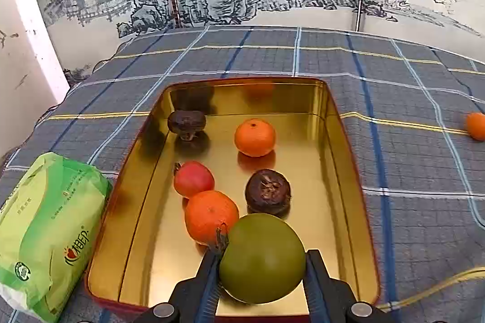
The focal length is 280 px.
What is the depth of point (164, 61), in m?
0.447
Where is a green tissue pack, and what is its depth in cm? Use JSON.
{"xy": [41, 232], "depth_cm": 15.6}
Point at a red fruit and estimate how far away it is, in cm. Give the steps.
Location: (193, 178)
Edges: (173, 185), (210, 171)
Apparent size = sqrt((210 - 173)^2 + (185 - 171)^2) = 40 px
Actual size: about 3.3 cm
Distance = focal length * actual size / apparent size = 280 * 3.3 / 40 = 23.1 cm
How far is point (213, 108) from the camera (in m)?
0.308
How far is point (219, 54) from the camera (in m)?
0.445
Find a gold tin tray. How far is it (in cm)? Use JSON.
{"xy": [337, 160], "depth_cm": 24.3}
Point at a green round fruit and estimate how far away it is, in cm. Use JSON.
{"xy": [262, 258], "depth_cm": 9.7}
